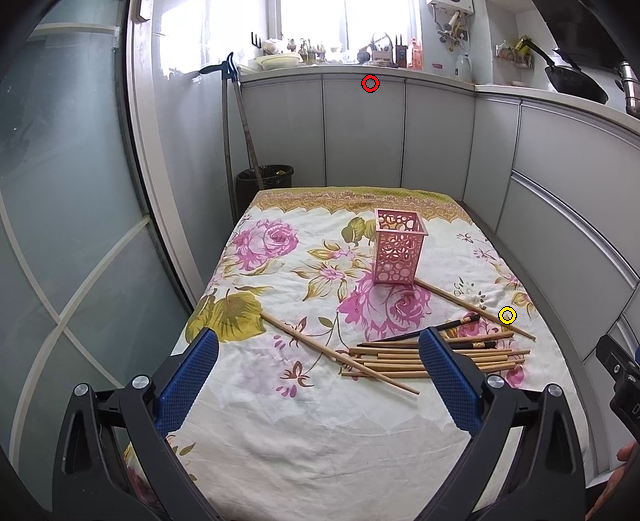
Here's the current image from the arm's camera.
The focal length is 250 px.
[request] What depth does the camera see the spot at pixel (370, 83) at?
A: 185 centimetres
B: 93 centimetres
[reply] B: 93 centimetres
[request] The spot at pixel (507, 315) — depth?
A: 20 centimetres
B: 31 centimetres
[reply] B: 31 centimetres
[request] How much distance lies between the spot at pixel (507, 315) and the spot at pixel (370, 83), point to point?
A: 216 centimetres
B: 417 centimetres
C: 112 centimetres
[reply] C: 112 centimetres
